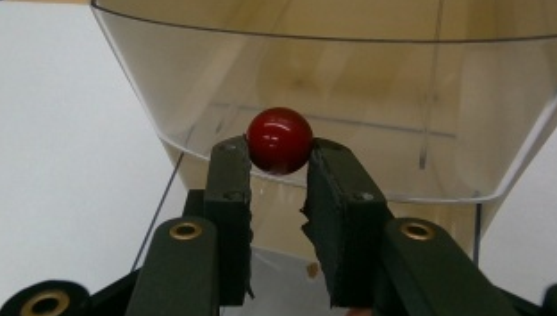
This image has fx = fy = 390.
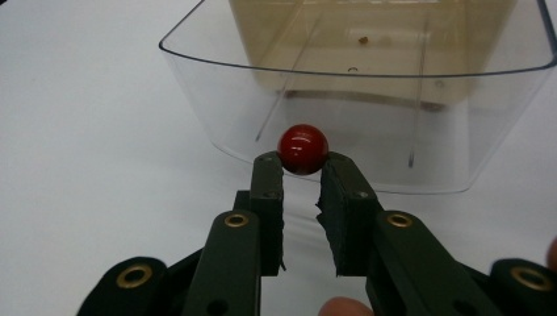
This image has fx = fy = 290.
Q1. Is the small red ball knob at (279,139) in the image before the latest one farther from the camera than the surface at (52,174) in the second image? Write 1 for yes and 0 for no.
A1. 0

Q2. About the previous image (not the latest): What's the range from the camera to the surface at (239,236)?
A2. Roughly 7.5cm.

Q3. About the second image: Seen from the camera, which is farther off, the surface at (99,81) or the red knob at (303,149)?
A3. The surface at (99,81).

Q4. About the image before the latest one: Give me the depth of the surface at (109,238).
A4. Roughly 24.9cm.

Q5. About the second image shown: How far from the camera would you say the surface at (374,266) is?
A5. Roughly 7.4cm.

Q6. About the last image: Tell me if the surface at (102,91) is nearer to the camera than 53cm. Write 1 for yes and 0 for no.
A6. 1

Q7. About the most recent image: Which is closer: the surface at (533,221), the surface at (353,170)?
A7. The surface at (353,170).

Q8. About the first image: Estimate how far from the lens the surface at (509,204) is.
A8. Roughly 23.1cm.

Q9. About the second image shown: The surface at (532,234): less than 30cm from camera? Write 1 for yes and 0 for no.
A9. 1

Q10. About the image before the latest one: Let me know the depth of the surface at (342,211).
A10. Roughly 7.5cm.

